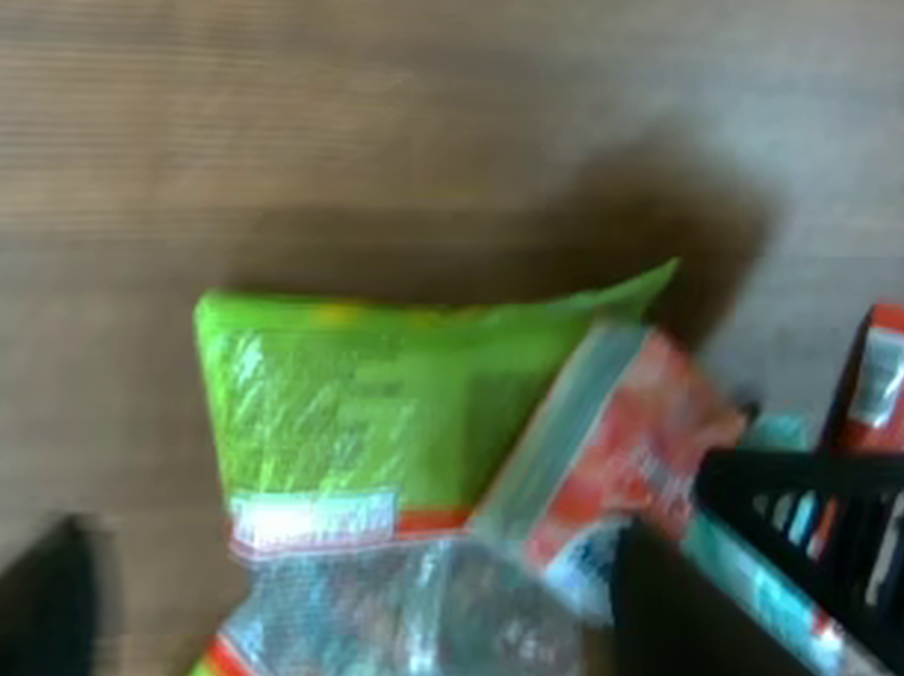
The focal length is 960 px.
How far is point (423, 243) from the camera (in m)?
0.29
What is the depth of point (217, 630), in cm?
29.2
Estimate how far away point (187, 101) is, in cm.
25.8
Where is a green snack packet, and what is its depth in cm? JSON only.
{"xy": [373, 397], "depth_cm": 26.0}
